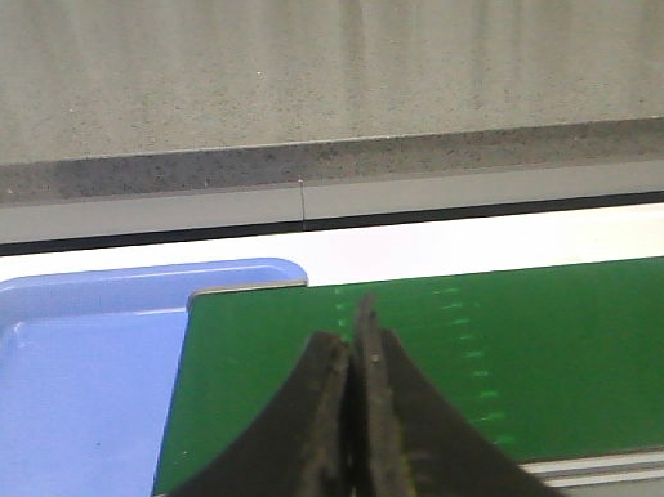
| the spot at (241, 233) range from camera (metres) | 0.605 |
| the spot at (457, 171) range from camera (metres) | 0.574 |
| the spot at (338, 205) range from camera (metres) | 0.592 |
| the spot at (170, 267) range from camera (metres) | 0.512 |
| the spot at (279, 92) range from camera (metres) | 0.647 |
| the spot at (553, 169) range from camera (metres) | 0.582 |
